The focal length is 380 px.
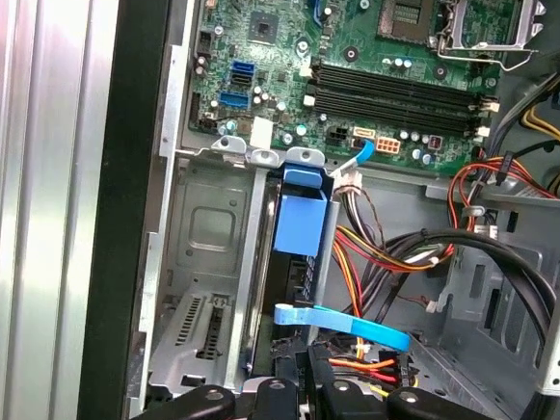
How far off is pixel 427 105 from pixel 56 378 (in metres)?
0.397

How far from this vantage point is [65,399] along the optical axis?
33.1 cm

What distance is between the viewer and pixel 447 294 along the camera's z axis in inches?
11.49

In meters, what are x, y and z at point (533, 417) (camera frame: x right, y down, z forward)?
(0.141, 0.115, 0.210)

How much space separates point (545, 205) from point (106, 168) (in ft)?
0.839

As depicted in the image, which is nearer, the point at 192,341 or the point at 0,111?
the point at 192,341

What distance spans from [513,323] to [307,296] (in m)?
0.234

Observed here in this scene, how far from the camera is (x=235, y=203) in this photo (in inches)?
12.83

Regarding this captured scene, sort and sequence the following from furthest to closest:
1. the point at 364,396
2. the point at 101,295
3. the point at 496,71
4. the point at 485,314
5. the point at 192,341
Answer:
the point at 485,314 → the point at 496,71 → the point at 192,341 → the point at 101,295 → the point at 364,396

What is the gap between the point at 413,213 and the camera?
338mm

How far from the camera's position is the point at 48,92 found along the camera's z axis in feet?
1.008

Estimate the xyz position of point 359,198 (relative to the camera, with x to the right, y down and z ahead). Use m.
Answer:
(0.068, -0.009, 0.331)

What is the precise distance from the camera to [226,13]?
0.979 ft

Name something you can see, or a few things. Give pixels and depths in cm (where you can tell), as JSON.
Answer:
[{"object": "drive cage", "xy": [203, 275], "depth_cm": 32.9}, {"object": "flat blue cable", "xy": [347, 323]}]

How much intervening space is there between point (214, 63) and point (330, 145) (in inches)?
4.43

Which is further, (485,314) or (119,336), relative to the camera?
(485,314)

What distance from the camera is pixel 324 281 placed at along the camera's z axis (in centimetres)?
18.7

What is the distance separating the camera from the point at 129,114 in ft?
0.485
